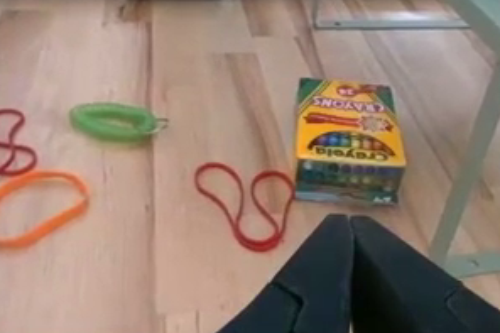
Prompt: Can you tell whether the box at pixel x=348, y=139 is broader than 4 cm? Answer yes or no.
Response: yes

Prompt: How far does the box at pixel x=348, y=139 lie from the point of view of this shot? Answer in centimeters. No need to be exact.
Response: 38

